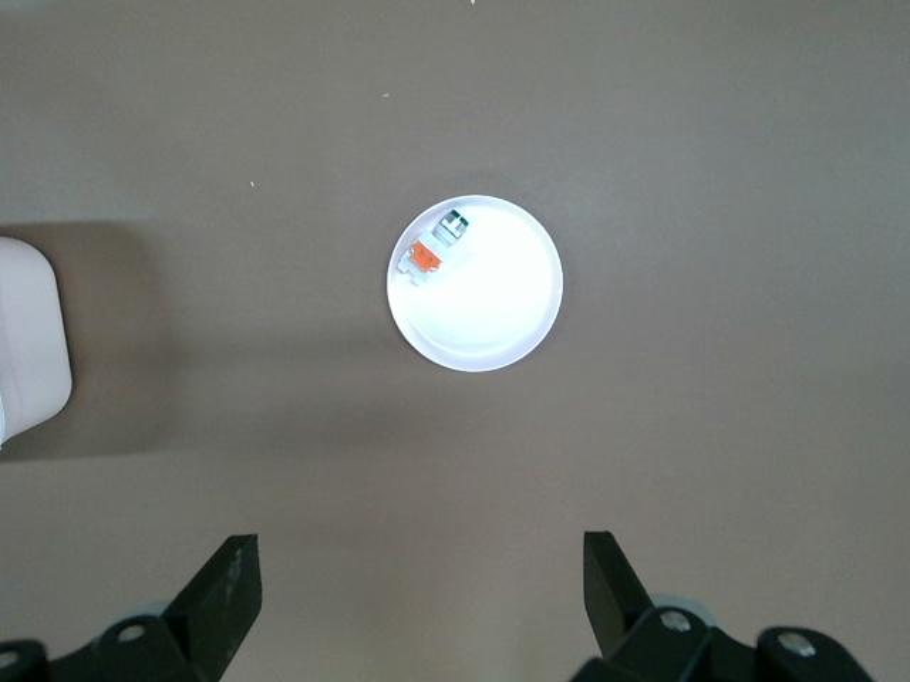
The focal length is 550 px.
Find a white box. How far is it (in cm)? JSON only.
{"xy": [36, 377], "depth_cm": 53.0}
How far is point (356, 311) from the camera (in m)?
0.602
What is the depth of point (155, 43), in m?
0.558
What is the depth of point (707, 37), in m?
0.567
